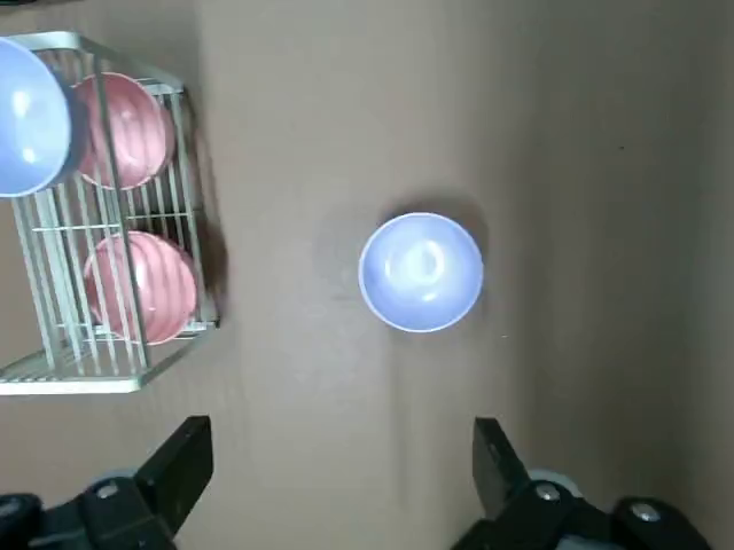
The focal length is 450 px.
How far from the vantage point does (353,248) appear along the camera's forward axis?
55.0 cm

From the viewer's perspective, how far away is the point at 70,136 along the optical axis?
362 mm

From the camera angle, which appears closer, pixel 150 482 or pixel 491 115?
pixel 150 482

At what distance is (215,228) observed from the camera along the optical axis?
1.847ft

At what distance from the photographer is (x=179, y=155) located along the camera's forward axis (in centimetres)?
54.1

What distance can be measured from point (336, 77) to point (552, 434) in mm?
516

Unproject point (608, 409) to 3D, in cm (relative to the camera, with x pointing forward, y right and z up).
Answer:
(55.6, 30.2, -16.2)

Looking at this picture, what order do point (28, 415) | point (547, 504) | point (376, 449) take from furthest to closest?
1. point (28, 415)
2. point (376, 449)
3. point (547, 504)

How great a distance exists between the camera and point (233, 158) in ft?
1.779

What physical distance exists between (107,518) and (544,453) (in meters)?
0.593

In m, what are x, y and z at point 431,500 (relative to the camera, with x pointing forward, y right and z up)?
(0.608, 0.086, -0.301)

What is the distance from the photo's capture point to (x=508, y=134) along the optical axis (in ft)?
1.653

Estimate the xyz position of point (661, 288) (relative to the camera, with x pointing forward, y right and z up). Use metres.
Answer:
(0.521, 0.345, -0.008)

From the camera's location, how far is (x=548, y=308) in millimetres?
539

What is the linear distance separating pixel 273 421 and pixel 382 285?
248mm

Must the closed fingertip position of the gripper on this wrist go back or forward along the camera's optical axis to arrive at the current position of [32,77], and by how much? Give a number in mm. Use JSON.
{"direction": "forward", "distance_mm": 211}

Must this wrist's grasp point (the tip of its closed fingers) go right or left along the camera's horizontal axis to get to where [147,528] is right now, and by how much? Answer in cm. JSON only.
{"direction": "left", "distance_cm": 3.1}

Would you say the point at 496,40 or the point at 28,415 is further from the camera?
the point at 28,415

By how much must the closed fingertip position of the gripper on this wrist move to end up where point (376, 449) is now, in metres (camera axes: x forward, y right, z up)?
(0.446, 0.019, -0.178)

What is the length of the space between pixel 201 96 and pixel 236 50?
68 mm

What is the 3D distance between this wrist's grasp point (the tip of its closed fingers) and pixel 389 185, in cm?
41.0

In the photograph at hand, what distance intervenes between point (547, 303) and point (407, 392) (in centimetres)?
20.8

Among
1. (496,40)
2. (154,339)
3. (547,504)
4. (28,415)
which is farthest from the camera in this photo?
(28,415)

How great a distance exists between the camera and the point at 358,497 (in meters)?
0.619

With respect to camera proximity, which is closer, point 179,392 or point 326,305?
point 326,305

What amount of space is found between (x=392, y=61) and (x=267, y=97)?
0.152 metres

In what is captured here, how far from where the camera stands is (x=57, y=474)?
2.177 ft
